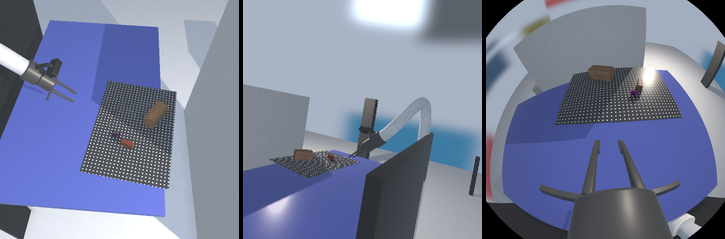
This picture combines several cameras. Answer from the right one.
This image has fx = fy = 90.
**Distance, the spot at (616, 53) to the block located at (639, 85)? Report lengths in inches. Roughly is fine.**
19

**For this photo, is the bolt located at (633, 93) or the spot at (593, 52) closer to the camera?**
bolt located at (633, 93)

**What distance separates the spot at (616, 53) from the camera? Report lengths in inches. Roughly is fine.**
22

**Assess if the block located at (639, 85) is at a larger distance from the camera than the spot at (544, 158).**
Yep.

